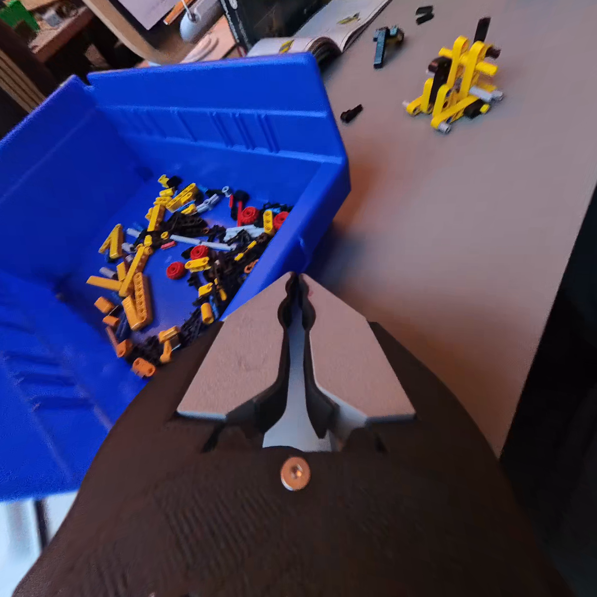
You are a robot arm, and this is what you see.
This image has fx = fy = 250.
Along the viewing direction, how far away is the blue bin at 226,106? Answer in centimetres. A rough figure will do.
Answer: 17 cm
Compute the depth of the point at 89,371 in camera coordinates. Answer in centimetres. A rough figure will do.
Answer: 17 cm
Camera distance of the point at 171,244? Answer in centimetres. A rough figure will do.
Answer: 25 cm
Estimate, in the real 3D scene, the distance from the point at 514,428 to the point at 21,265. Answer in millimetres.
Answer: 536 mm
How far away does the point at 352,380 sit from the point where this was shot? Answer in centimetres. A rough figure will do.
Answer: 7 cm
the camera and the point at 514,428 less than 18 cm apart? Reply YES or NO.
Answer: NO
